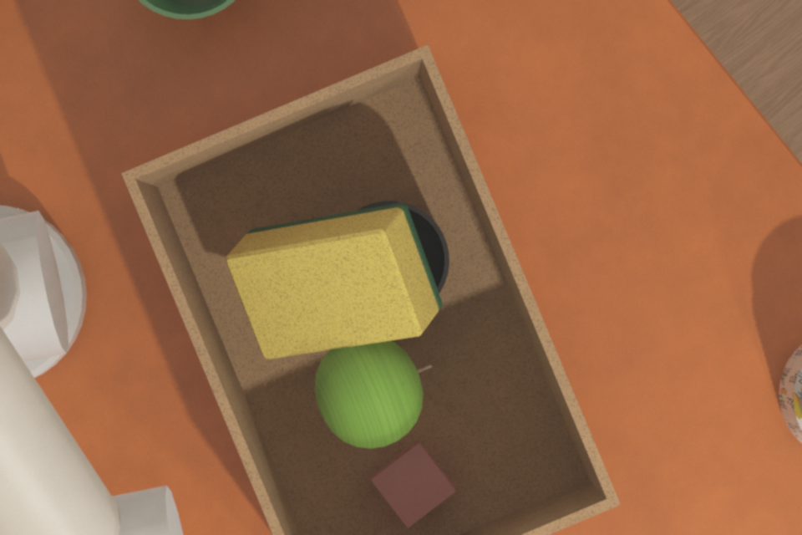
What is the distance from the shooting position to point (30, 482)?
1519 mm

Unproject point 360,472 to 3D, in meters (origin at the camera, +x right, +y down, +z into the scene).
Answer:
(-0.027, 0.135, 1.987)

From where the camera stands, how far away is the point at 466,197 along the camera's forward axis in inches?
78.23

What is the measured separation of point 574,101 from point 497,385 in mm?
194

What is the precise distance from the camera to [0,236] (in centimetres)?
186.0

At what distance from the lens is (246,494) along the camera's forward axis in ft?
6.528

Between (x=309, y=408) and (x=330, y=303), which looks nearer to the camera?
(x=330, y=303)

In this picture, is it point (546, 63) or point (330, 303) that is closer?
point (330, 303)

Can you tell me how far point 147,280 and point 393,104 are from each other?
0.199 meters

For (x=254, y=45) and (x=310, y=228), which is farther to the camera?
(x=254, y=45)

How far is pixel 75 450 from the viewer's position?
1.550 m

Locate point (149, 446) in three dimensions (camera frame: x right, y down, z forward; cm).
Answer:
(-16.5, 11.8, 199.0)

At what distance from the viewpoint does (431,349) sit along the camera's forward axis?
198.7 cm

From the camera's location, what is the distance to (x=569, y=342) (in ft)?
6.529

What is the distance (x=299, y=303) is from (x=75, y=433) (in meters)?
0.212

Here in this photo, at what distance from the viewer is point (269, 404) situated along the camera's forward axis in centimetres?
198.7

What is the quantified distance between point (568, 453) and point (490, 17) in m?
0.291
